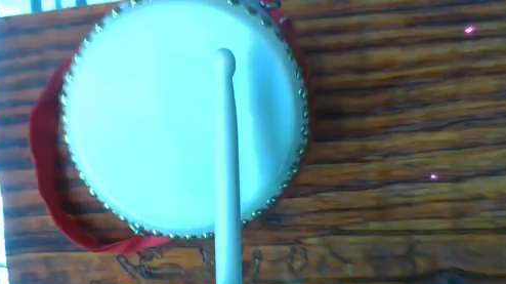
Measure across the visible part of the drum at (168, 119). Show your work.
Physical size ~ 16.3 cm
Edges: (60, 119), (307, 119)
Size in pixels = 307 - 60 = 247 px
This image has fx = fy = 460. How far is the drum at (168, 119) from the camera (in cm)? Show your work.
Distance from the camera = focal length * physical size / size in pixels = 460 * 16.3 / 247 = 30.4 cm
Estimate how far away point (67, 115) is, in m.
0.306
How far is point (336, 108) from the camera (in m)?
0.406
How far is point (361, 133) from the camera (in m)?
0.408
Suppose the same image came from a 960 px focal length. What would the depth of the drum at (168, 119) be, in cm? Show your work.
Distance from the camera = focal length * physical size / size in pixels = 960 * 16.3 / 247 = 63.4 cm
